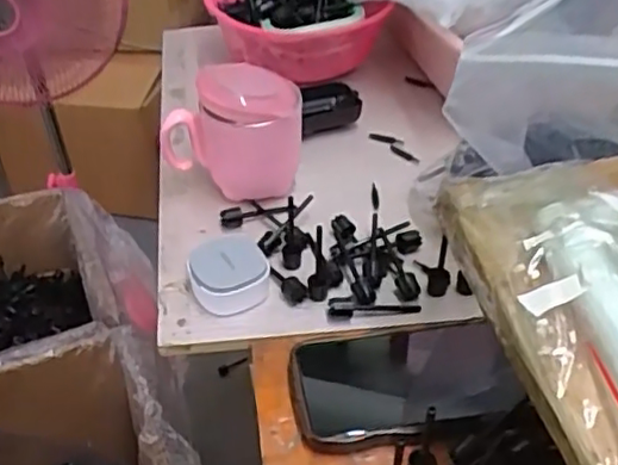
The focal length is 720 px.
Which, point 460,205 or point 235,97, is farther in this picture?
point 235,97

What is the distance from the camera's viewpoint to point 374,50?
72.5 centimetres

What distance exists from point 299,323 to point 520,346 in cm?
21.7

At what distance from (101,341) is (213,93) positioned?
0.417m

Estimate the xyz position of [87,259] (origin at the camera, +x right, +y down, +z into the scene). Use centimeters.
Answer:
(-29.6, 3.6, 94.3)

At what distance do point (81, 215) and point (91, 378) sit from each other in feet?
1.046

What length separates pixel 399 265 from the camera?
1.815 ft

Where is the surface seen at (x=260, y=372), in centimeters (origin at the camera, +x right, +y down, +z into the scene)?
(-3.2, 9.1, 46.7)

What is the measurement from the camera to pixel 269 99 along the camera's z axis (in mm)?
535

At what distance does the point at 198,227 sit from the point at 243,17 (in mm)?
254

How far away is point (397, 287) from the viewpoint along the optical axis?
0.527 m

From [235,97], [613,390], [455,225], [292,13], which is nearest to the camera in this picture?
[613,390]

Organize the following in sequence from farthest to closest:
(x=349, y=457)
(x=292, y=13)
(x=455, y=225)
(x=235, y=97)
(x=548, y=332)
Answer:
1. (x=292, y=13)
2. (x=235, y=97)
3. (x=349, y=457)
4. (x=455, y=225)
5. (x=548, y=332)

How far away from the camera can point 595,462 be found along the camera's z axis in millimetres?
263

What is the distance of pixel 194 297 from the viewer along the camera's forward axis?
0.517m

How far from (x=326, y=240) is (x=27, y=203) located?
25.86 inches

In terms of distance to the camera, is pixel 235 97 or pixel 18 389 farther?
pixel 18 389

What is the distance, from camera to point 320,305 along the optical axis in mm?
515

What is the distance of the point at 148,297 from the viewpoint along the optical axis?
110.8 cm

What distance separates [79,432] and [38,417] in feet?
0.191

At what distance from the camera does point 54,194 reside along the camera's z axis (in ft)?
3.495

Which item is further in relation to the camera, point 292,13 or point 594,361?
point 292,13

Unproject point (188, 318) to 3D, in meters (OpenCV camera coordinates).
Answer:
(-0.086, 0.061, 0.505)
